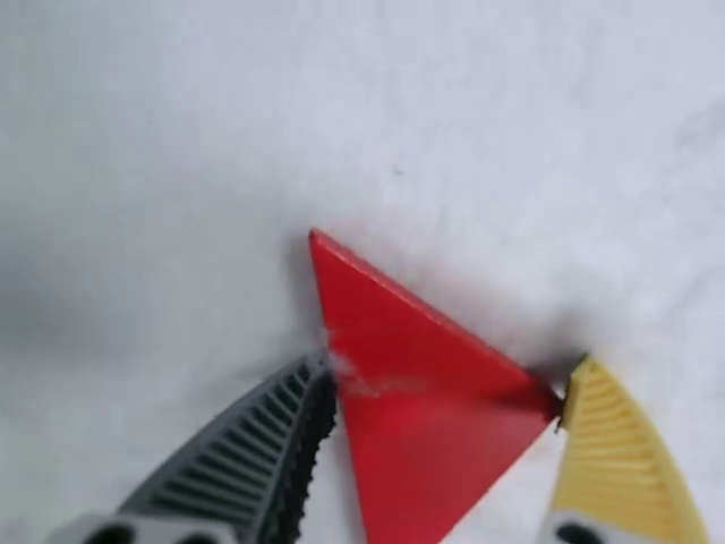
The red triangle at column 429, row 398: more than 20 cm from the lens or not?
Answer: no
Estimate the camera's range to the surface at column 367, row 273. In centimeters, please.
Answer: 10.8 cm
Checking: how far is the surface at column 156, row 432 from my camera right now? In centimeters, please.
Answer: 12.3 cm
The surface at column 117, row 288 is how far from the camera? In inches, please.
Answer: 4.3 in
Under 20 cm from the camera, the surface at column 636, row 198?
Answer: yes
